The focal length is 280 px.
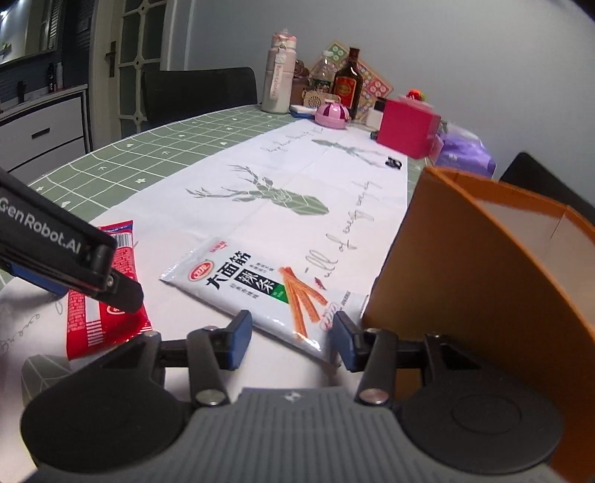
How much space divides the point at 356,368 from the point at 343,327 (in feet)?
0.072

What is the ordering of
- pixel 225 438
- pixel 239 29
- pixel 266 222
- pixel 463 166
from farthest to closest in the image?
pixel 239 29 → pixel 463 166 → pixel 266 222 → pixel 225 438

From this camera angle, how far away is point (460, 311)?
93 millimetres

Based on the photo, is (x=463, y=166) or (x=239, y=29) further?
(x=239, y=29)

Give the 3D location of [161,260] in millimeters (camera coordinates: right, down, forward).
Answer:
(-102, 7, 200)

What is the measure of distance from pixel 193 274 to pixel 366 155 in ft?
1.391

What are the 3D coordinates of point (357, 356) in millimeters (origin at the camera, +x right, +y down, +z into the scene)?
(23, 38, 94)

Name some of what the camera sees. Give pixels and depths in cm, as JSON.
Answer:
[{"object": "pink box", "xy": [409, 126], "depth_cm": 53.4}, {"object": "dark bottle", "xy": [348, 86], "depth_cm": 75.6}, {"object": "red packets", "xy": [100, 316], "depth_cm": 14.1}, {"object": "tall tumbler", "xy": [277, 82], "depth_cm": 63.2}, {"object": "purple pack", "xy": [465, 152], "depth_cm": 50.8}, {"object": "orange box", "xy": [480, 279], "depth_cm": 8.4}]

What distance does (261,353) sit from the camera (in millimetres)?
153

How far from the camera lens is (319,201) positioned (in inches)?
12.23

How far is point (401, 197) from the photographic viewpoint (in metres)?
0.367

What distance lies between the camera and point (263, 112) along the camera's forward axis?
0.701m

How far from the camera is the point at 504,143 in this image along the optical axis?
66.8cm

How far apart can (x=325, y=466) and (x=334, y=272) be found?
0.185 meters

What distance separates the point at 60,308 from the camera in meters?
0.142

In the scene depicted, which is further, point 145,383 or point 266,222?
point 266,222

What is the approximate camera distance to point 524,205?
146mm

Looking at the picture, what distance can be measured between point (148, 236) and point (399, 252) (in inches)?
7.83
